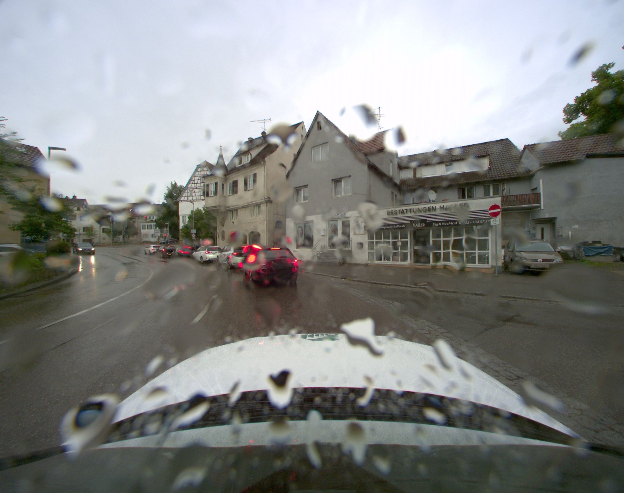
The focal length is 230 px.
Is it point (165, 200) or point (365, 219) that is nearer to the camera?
point (365, 219)

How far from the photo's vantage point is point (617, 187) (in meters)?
16.1

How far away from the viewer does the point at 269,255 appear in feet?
27.0

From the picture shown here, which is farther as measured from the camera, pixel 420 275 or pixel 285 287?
pixel 420 275

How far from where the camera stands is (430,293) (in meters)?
7.12

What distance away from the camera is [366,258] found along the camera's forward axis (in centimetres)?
1580

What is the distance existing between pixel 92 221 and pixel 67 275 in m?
71.7

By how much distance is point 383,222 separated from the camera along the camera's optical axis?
15207 millimetres

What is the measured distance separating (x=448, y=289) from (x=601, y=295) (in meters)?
4.40

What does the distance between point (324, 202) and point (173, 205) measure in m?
67.8

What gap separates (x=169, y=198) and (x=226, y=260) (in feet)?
222

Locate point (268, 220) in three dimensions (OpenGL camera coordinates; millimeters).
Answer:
(-4567, 2325, -22034)

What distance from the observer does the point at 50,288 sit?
31.4 feet

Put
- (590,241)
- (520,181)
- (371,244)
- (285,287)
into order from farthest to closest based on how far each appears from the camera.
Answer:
(520,181) → (590,241) → (371,244) → (285,287)

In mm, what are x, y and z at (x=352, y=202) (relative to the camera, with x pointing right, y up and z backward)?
(2568, 2991, -16458)

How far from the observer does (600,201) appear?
16.5 meters

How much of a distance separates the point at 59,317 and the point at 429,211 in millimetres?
15326

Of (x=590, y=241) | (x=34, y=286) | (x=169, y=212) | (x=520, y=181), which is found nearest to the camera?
(x=34, y=286)

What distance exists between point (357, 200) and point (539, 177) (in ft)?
48.7

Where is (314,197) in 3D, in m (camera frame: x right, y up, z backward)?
(-0.18, 3.71, -18.50)

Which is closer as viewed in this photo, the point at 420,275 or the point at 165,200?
the point at 420,275

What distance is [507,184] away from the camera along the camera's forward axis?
19910 mm

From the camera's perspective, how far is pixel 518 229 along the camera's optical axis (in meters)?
19.6
